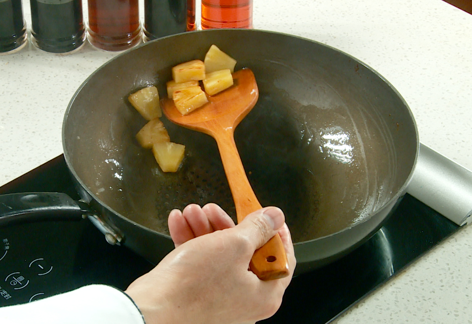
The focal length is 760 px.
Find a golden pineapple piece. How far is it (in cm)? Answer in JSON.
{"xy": [189, 99], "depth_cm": 74.2}
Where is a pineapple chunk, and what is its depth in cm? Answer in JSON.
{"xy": [152, 133], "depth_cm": 75.2}
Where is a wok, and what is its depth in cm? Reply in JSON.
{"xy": [280, 145], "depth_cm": 78.0}
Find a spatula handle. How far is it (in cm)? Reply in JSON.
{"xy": [248, 204], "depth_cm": 63.6}
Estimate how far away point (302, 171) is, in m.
0.761
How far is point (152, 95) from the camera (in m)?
0.747
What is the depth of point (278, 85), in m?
0.791
